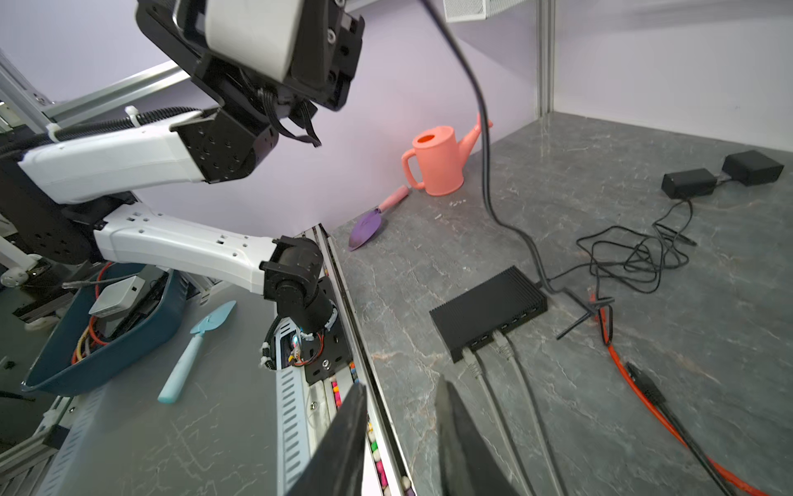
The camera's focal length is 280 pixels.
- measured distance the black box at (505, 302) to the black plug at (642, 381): 15 centimeters
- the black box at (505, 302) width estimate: 6 centimeters
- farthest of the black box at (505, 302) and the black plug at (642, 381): the black box
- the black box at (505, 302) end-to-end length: 14 centimeters
